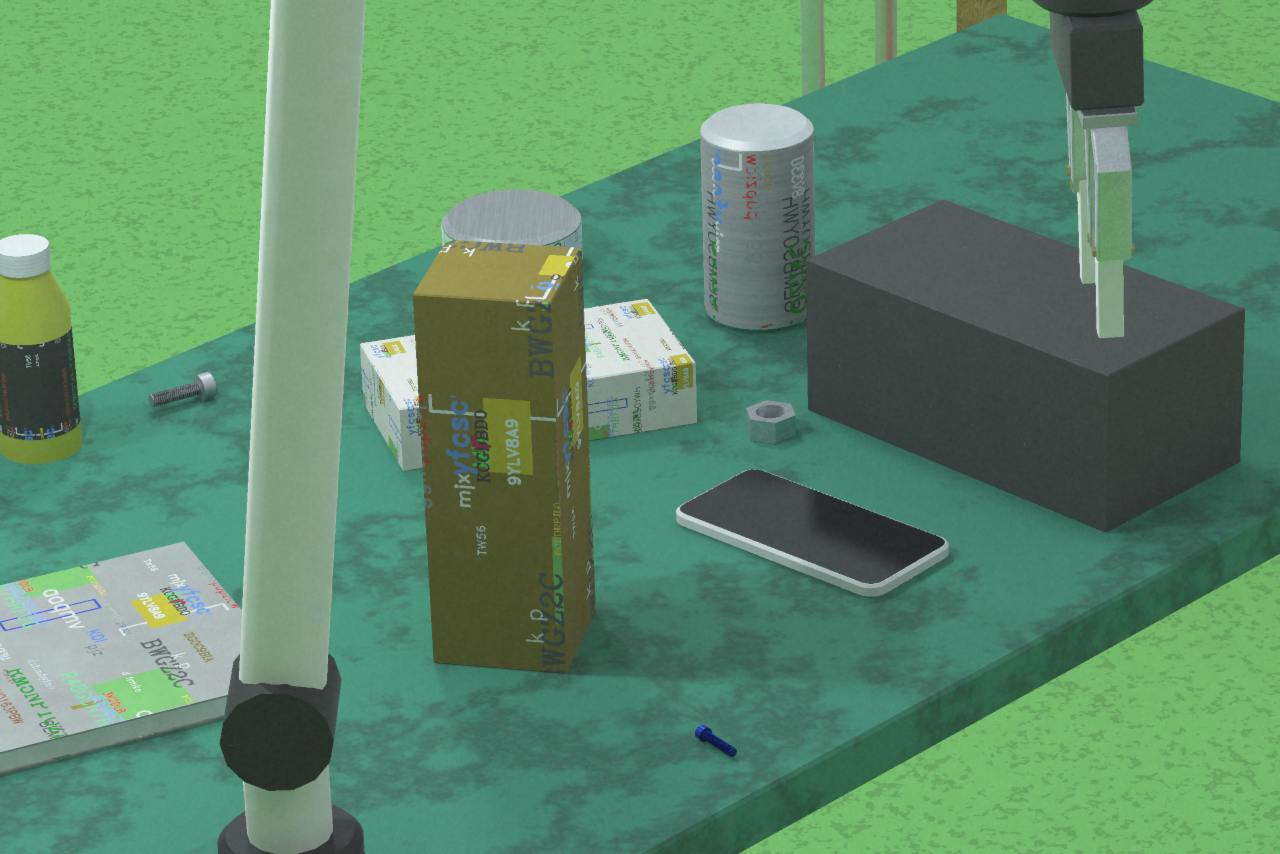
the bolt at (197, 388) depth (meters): 2.65
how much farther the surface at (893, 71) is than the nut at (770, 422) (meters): 0.50
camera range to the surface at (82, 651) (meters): 2.36
